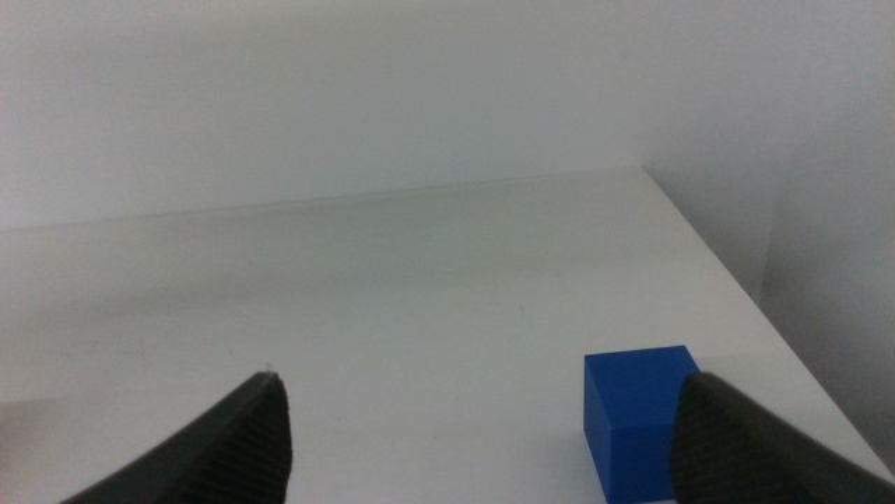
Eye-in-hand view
aim check on the blue cube, tolerance 50 mm
Yes or no?
=> no
Quick one: depth of the blue cube? [millimetres]
=> Close to 288 mm.
